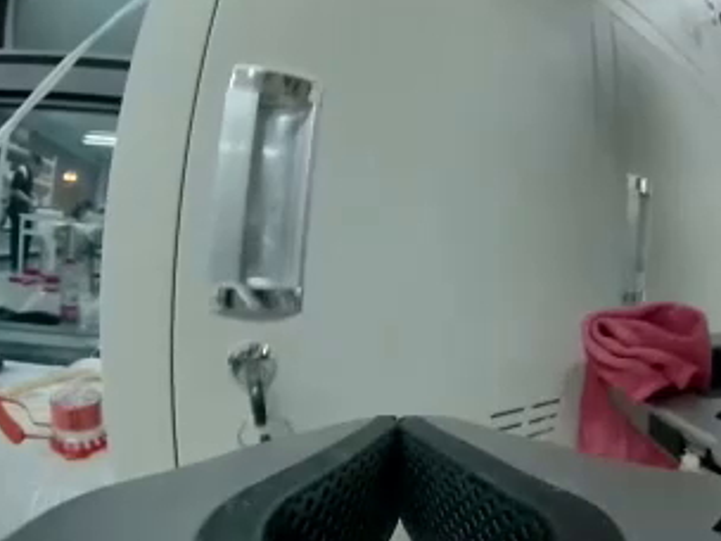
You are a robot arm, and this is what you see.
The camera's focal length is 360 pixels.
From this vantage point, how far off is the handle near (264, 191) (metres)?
0.15
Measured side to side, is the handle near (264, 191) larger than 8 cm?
nope
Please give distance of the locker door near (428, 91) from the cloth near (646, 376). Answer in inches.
8
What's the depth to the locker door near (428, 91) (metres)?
0.18
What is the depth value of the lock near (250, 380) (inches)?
6
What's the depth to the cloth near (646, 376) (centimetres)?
16
